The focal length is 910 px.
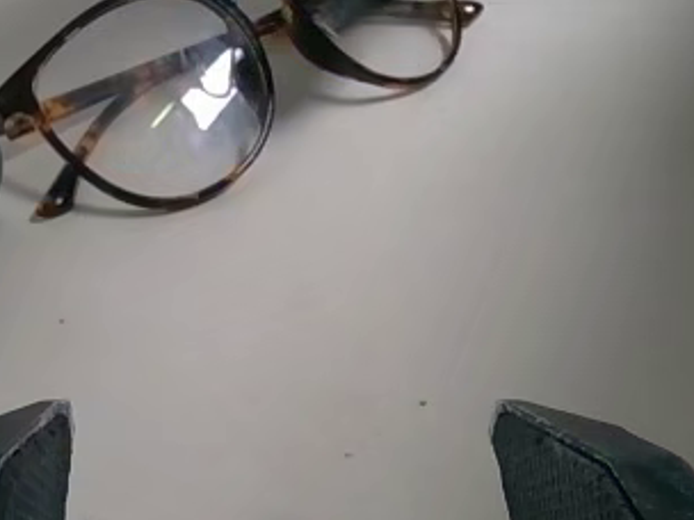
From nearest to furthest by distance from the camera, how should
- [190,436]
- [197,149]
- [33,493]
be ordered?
1. [33,493]
2. [190,436]
3. [197,149]

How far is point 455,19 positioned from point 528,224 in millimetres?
71

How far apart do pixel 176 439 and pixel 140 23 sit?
124 millimetres

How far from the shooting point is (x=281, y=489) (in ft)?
0.47

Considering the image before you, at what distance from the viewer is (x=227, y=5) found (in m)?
0.23

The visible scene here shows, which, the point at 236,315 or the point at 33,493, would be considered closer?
the point at 33,493

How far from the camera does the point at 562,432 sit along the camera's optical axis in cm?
9.0

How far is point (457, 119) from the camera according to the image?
21.5cm

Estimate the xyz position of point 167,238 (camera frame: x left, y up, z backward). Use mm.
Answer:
(37, 4, -182)

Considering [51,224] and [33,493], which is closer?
[33,493]

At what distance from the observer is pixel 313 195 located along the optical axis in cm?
19.4

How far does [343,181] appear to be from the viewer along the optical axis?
19.8cm

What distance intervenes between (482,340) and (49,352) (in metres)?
0.08

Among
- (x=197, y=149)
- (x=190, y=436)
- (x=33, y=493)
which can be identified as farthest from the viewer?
(x=197, y=149)

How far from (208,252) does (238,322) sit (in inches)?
0.78

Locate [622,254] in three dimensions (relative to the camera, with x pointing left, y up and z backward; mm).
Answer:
(-53, 1, -189)

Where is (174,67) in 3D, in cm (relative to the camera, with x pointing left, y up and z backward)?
(4.2, 4.7, -21.9)

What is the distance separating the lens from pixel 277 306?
0.17 meters

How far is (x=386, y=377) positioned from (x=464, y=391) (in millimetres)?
14

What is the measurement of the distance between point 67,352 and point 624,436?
10.5 cm

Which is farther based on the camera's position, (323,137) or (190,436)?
(323,137)

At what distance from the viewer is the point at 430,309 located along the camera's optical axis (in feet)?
0.57

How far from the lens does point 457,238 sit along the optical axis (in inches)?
7.43
